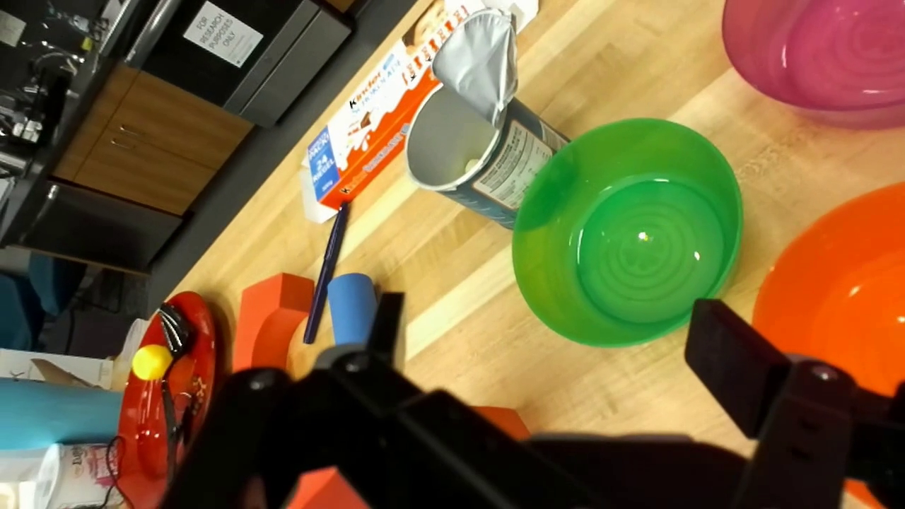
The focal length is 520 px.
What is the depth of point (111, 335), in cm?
349.3
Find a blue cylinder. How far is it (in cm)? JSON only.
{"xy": [351, 307], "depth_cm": 40.8}
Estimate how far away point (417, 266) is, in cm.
42.2
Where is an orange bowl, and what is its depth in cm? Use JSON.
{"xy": [842, 282], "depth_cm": 22.5}
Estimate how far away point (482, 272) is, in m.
0.373
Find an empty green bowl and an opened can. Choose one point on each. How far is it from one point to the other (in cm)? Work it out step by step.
Empty green bowl: pixel (629, 240), depth ≈ 30.3 cm
Opened can: pixel (510, 162), depth ≈ 29.2 cm
Offset across the image ≈ 8.3 cm
Depth offset = 30.3 - 29.2 = 1.1 cm
Distance = sqrt(offset across the image^2 + depth offset^2) = sqrt(8.3^2 + 1.1^2) = 8.4 cm
